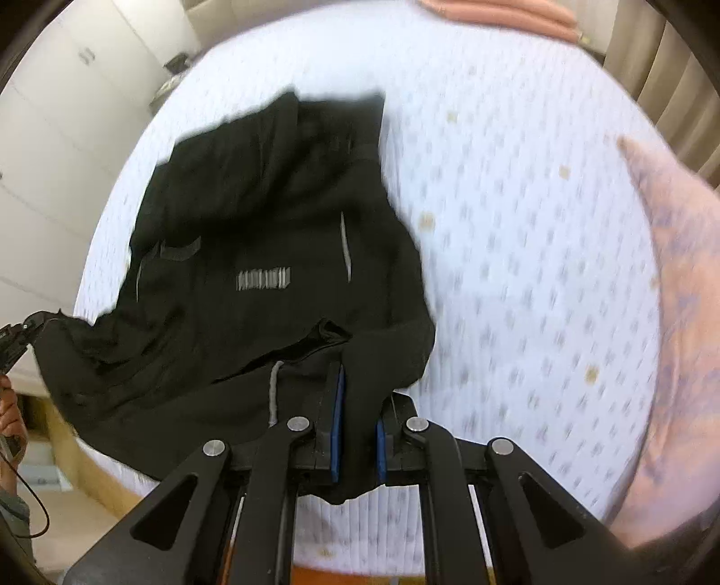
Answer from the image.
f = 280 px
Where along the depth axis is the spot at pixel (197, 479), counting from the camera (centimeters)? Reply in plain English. Roughly 5.2 cm from the viewpoint.
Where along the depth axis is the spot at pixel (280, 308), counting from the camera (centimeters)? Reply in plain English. Roughly 29.1 cm from the viewpoint.
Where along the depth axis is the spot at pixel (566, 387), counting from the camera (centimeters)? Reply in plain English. Roughly 22.5 cm from the viewpoint.
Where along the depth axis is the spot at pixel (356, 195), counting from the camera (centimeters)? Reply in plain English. Roughly 29.5 cm from the viewpoint.
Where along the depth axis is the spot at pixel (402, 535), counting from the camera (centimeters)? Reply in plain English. Roughly 21.1 cm from the viewpoint.
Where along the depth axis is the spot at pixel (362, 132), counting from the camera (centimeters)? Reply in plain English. Roughly 31.3 cm from the viewpoint.
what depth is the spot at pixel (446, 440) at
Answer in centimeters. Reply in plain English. The spot at pixel (446, 440) sits about 6.8 cm away.
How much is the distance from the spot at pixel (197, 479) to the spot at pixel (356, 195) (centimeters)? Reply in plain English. 29.7 cm
